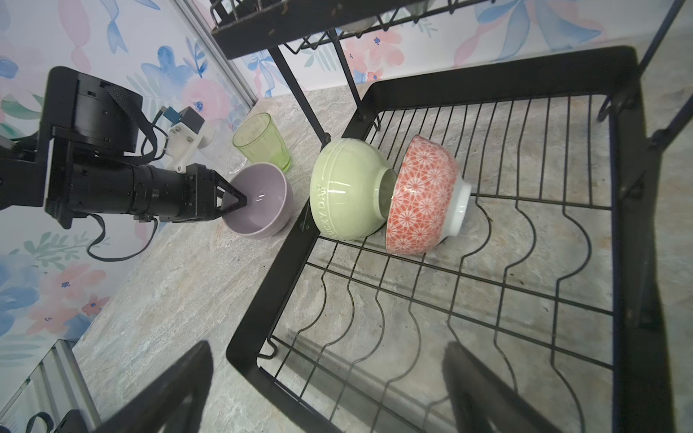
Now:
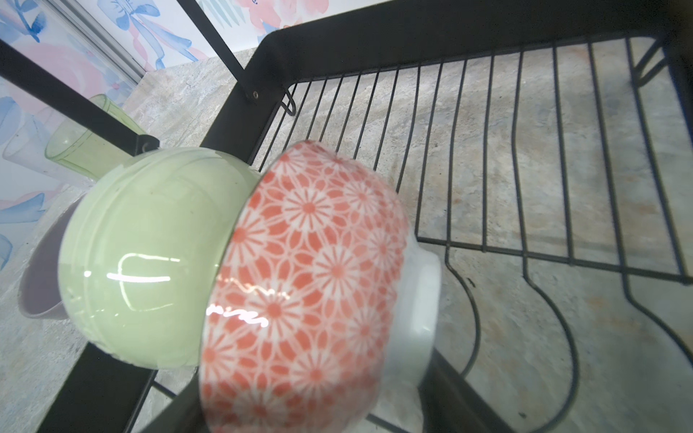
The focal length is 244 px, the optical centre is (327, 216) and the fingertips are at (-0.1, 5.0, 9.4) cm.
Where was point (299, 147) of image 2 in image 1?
[416, 137]
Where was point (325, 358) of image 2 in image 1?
[430, 201]
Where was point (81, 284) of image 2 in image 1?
[326, 187]
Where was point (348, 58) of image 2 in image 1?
[421, 98]
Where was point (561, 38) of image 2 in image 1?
[554, 93]
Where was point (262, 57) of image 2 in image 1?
[369, 96]
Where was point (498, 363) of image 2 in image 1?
[501, 254]
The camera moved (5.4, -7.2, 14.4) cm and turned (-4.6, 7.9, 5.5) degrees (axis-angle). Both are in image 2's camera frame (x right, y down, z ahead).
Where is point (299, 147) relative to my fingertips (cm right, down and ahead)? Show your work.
In image 1: (416, 137)
Lens distortion: small
Without the rotation = (416, 137) rotated by (4.6, -7.9, -5.5) degrees = (373, 112)
Disparity in x = 373 − 299 = 74 px
Pixels from centre = 373 − 327 = 46 px
Depth = (focal length × move right − pixels from centre × move ahead) / disparity = (244 × 5.4 − 46 × 14.4) / 74 = (1317.6 − 662.4) / 74 = 655.2 / 74 = 8.9 cm
Right of the camera = (x − centre x) × depth / focal length = (299 − 327) × 8.9 / 244 = -1.0 cm
Down from the camera = (y − centre y) × depth / focal length = (147 − 216) × 8.9 / 244 = -2.5 cm
Offset = (right, down, depth) − fingertips = (-1.0, -2.5, 8.9) − (-0.1, 5.0, 9.4) = (-0.9, -7.5, -0.5) cm
Would the fingertips close on that exact spot? no
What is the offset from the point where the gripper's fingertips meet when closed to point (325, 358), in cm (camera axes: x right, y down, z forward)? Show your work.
In image 1: (430, 201)
Lens distortion: small
Without the rotation = (430, 201) rotated by (4.6, -7.9, -5.5) degrees = (390, 174)
Disparity in y = 174 − 358 = -184 px
Pixels from centre = 174 − 216 = -42 px
Depth = (focal length × move down − pixels from centre × move ahead) / disparity = (244 × (-7.2) − (-42) × 14.4) / (-184) = (-1756.8 − (-604.8)) / (-184) = -1152 / (-184) = 6.3 cm
Right of the camera ≈ 0.0 cm
Down from the camera ≈ 3.4 cm
Offset = (right, down, depth) − fingertips = (0.0, 3.4, 6.3) − (-0.1, 5.0, 9.4) = (0.1, -1.6, -3.1) cm
Would the fingertips close on that exact spot? no
